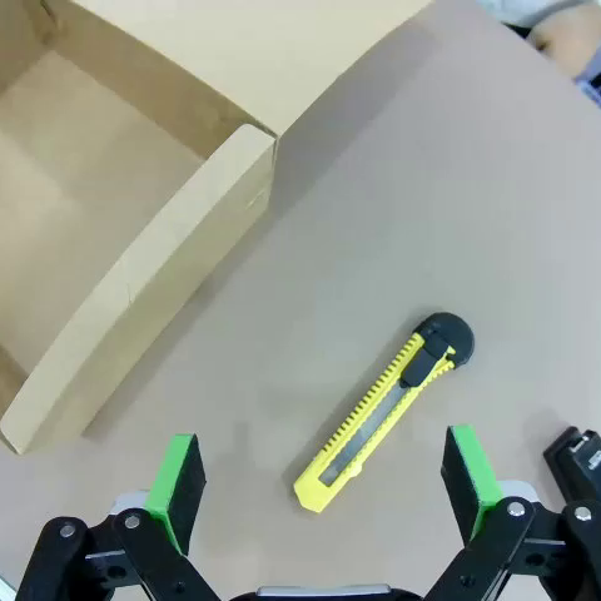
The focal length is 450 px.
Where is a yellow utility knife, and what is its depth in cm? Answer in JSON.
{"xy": [438, 347], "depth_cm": 26.6}
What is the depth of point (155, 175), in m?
0.269
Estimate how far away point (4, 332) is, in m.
0.239
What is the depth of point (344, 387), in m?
0.266
